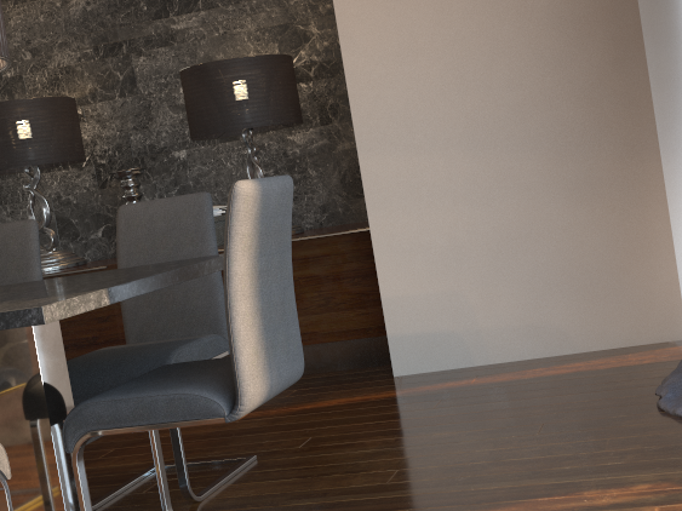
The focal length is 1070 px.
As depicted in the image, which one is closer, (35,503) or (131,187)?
(35,503)

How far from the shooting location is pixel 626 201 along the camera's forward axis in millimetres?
4595

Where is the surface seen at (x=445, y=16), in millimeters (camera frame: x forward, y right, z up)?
(4698, 465, 1067)

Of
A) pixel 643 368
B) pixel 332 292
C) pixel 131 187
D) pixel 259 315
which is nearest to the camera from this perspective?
pixel 259 315

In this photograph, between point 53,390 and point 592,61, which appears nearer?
point 53,390

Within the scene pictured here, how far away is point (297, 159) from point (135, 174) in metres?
0.88

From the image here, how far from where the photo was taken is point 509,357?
15.7 ft

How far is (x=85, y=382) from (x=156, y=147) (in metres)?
3.00

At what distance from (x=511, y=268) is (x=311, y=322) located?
3.62 ft

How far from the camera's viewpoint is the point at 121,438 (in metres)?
4.63

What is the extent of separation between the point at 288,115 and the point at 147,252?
1858 mm

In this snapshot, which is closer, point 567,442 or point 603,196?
point 567,442

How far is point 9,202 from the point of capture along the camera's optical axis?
260 inches

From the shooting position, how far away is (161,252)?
3838 millimetres

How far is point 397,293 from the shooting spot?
4885 millimetres

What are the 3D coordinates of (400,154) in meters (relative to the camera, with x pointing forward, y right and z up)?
(4.81, 0.27, 0.46)

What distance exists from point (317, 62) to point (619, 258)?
2138 mm

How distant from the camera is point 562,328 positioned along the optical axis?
4.72 m

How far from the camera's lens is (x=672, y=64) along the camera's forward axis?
449cm

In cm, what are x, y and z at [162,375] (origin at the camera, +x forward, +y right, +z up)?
(289, -47, -32)

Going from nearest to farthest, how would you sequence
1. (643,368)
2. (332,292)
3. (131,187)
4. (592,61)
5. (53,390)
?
(53,390), (643,368), (592,61), (332,292), (131,187)

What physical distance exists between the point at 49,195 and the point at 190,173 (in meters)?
0.92

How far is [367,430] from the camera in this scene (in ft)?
13.1
